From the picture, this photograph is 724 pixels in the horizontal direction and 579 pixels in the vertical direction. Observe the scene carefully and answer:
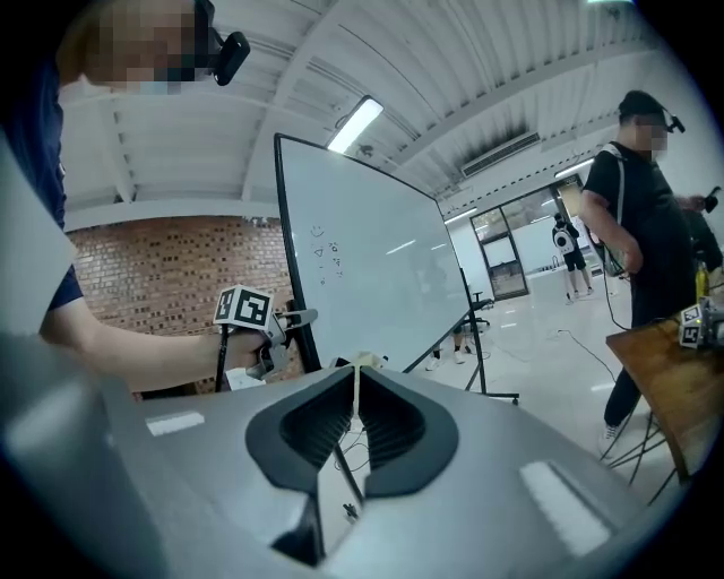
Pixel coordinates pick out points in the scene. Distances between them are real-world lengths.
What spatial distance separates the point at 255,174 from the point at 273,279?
1.17m

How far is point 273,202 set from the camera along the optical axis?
1852 mm

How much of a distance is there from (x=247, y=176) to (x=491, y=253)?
4471mm

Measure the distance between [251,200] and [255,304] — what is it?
6.895ft

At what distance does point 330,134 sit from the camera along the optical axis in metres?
1.31

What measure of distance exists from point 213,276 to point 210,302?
0.815ft

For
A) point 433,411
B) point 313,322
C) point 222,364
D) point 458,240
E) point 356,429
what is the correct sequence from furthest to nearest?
point 458,240
point 356,429
point 313,322
point 222,364
point 433,411

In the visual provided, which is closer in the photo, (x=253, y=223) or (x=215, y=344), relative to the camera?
(x=215, y=344)

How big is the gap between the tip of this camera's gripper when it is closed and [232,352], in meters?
0.21

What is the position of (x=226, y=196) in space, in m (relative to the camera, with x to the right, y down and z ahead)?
(-1.554, -1.018, 1.520)

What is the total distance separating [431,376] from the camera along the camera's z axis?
64.60 inches

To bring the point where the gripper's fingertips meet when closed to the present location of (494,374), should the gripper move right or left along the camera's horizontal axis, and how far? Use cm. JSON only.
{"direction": "right", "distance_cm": 122.5}

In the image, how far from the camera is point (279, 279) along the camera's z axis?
1.76 meters

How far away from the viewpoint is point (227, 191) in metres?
1.53

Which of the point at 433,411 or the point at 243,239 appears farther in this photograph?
the point at 243,239

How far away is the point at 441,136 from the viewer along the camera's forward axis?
1.36 m

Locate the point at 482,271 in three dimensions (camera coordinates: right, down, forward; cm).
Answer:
(264.7, -29.6, 335.3)

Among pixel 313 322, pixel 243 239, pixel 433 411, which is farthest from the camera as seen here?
pixel 243 239

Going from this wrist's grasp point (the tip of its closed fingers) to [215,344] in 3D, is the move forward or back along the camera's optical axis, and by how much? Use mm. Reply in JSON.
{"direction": "forward", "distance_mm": 82}

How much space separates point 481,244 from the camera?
3.37m

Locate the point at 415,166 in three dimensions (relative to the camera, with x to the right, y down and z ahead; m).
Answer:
(0.717, -1.618, 2.014)

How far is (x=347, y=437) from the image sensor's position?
1.02 meters

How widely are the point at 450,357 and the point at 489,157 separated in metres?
2.65

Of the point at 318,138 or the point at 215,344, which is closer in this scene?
the point at 215,344

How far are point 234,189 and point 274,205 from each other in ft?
1.71

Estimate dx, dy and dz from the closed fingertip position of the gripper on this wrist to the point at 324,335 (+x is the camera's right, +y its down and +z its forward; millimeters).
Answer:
(-74, 52, 239)

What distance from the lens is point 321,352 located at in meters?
0.33
